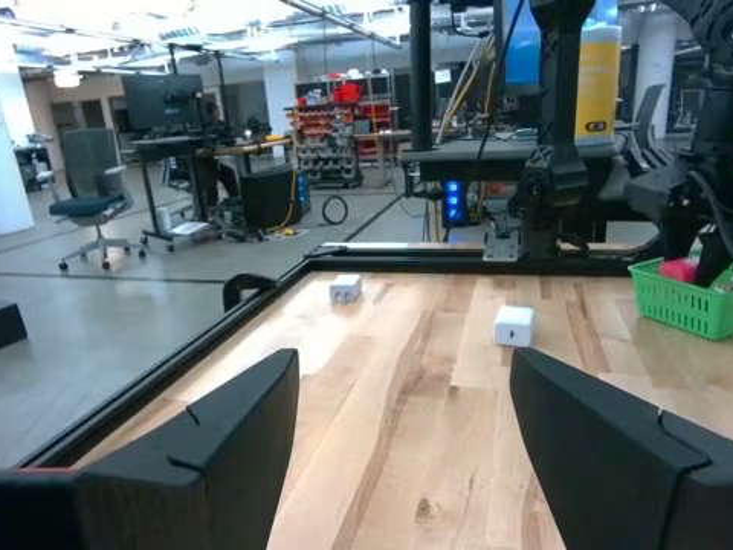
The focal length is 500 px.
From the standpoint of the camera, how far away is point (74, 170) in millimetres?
3470

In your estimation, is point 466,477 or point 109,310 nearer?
point 466,477

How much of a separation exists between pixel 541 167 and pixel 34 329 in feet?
10.485

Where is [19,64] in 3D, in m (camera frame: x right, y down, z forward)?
(-3.423, -2.069, 4.817)

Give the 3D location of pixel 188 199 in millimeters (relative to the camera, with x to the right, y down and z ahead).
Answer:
(-1785, -758, 4950)

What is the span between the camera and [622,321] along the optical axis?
0.561 m

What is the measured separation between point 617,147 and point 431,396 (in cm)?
77.3

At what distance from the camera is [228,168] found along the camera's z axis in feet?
15.024

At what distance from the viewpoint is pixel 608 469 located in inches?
2.79

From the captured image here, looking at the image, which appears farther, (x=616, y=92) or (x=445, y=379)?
(x=616, y=92)

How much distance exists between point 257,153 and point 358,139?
99.2cm

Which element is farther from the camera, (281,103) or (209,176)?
(281,103)

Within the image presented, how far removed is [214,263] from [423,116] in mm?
3085

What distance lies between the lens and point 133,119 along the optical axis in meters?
3.679

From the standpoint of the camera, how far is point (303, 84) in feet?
16.014

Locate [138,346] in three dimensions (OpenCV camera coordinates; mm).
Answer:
(-1216, 378, 2613)

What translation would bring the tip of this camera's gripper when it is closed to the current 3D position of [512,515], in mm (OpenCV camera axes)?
(82, 131, 199)

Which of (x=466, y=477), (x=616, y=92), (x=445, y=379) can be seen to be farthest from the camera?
(x=616, y=92)

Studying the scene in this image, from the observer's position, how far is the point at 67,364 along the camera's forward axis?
8.048ft

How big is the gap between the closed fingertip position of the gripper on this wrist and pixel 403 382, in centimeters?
37.0

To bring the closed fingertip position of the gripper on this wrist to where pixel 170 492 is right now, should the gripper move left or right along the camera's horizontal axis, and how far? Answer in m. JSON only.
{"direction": "left", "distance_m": 0.029}

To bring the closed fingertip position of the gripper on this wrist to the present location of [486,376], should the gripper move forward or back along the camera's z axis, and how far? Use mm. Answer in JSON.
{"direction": "forward", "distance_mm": 361}

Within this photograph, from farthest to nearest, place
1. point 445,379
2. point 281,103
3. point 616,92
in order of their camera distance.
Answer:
point 281,103, point 616,92, point 445,379

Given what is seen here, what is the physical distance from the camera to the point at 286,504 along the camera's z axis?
13.01 inches

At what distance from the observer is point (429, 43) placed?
3.669 feet

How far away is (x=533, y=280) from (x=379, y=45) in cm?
467.9

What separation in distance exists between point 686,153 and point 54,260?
4928 mm
